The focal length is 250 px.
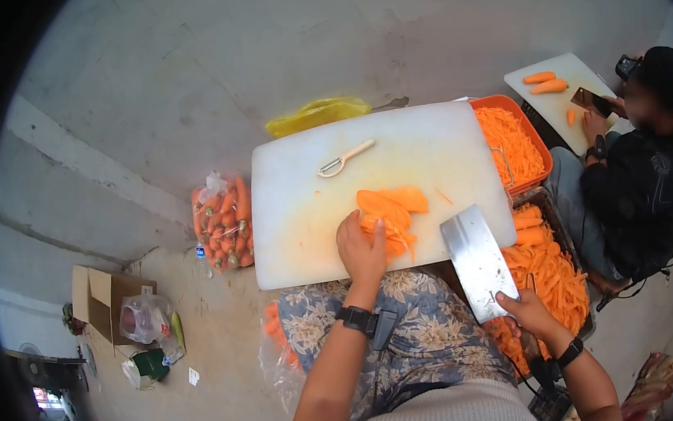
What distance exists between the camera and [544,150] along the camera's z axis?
1.712 ft

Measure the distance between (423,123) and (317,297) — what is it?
0.443 m

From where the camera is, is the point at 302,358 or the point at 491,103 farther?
the point at 491,103

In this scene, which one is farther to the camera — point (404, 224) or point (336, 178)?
point (336, 178)

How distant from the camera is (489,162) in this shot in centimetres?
45.7

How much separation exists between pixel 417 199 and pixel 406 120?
0.201 meters

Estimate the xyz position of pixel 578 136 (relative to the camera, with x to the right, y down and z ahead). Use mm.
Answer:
(701, -256, 460)

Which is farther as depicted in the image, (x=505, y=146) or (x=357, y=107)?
(x=357, y=107)

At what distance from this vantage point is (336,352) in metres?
0.331

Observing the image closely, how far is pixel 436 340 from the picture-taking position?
0.407 m

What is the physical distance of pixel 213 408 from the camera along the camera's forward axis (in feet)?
2.822

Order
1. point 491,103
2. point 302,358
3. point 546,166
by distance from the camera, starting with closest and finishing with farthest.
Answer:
point 302,358
point 546,166
point 491,103

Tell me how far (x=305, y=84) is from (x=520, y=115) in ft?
2.197

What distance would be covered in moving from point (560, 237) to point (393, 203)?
565 mm

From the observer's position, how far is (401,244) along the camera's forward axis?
1.479 feet

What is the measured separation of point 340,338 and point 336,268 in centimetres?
16.1

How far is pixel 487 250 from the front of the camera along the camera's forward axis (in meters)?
0.376

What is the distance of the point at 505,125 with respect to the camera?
24.24 inches

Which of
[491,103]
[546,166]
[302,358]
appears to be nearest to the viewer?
[302,358]

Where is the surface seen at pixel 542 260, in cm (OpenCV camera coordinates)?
(54.6, 12.2, 49.3)

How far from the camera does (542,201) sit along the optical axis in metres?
0.577

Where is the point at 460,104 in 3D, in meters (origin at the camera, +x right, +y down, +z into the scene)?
(0.284, -0.261, 0.508)

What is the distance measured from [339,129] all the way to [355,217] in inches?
9.37
